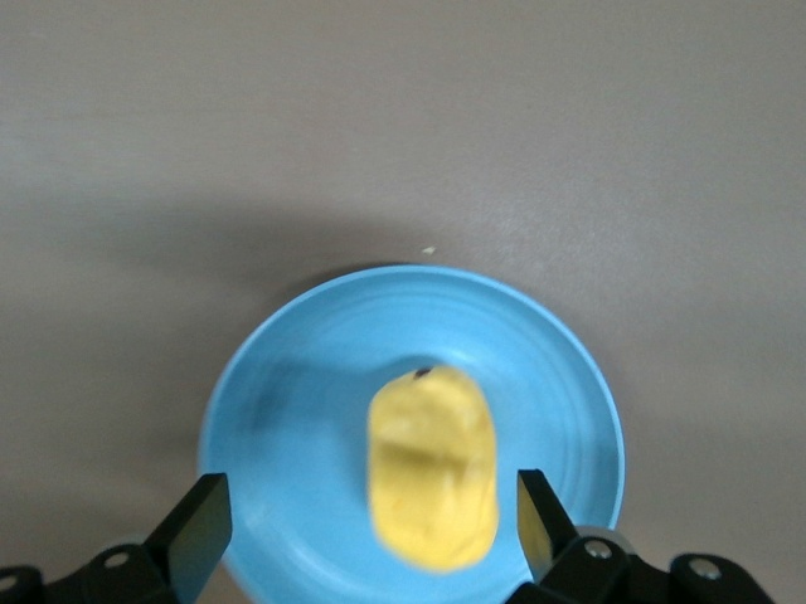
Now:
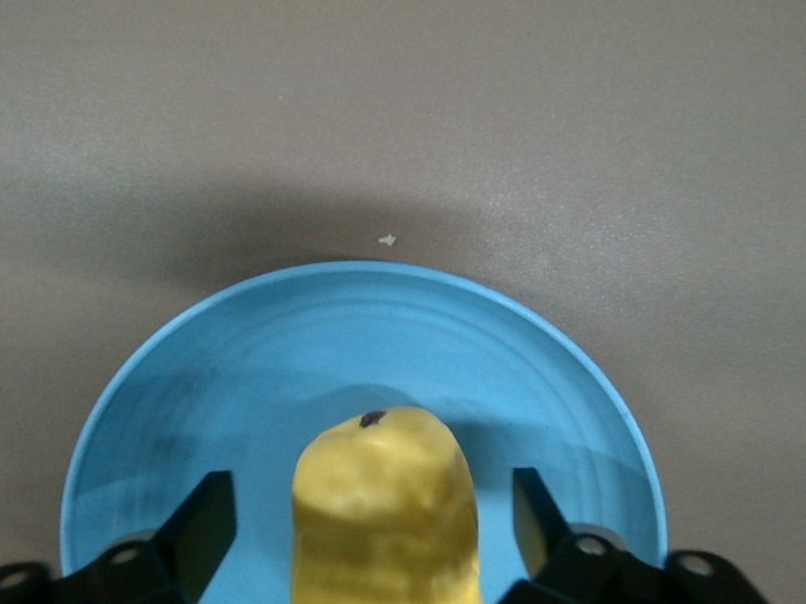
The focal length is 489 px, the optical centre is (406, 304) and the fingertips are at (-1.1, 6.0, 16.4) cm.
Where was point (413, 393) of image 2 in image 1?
[448, 360]
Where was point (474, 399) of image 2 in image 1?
[492, 366]
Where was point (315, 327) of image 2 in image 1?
[375, 312]
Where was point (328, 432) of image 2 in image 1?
[390, 383]
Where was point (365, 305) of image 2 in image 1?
[413, 296]
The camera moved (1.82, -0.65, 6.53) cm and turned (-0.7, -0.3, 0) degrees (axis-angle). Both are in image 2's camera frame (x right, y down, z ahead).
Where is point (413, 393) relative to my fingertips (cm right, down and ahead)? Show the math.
Same point in image 1: (448, 360)
Lens distortion: small
Corrected for the turn = (448, 360) rotated by (0.7, 0.3, 0) degrees = (451, 354)
Disparity in y = 354 − 393 = -39 px
Pixels from centre = 354 − 304 = 50 px
Depth = (focal length × move down − pixels from centre × move ahead) ÷ disparity = (489 × (-0.65) − 50 × 6.53) ÷ (-39) = (-317.85 − 326.5) ÷ (-39) = -644.35 ÷ (-39) = 16.5 cm
Right of the camera = (x − centre x) × depth ÷ focal length = (413 − 406) × 16.5 ÷ 489 = 0.2 cm
Down from the camera = (y − centre y) × depth ÷ focal length = (393 − 304) × 16.5 ÷ 489 = 3.0 cm
Offset = (right, down, depth) − fingertips = (0.2, 3.0, 16.5) − (-1.1, 6.0, 16.4) = (1.3, -3.0, 0.1) cm
Between the fingers? no
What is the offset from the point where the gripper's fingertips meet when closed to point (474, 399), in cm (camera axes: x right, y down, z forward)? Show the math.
Same point in image 1: (492, 366)
Lens distortion: small
Corrected for the turn = (492, 366) rotated by (0.7, 0.3, 0) degrees = (495, 360)
Disparity in y = 360 − 399 = -39 px
Pixels from centre = 360 − 304 = 56 px
Depth = (focal length × move down − pixels from centre × move ahead) ÷ disparity = (489 × (-0.65) − 56 × 6.53) ÷ (-39) = (-317.85 − 365.68) ÷ (-39) = -683.53 ÷ (-39) = 17.5 cm
Right of the camera = (x − centre x) × depth ÷ focal length = (474 − 406) × 17.5 ÷ 489 = 2.4 cm
Down from the camera = (y − centre y) × depth ÷ focal length = (399 − 304) × 17.5 ÷ 489 = 3.4 cm
Offset = (right, down, depth) − fingertips = (2.4, 3.4, 17.5) − (-1.1, 6.0, 16.4) = (3.5, -2.6, 1.1) cm
Between the fingers? no
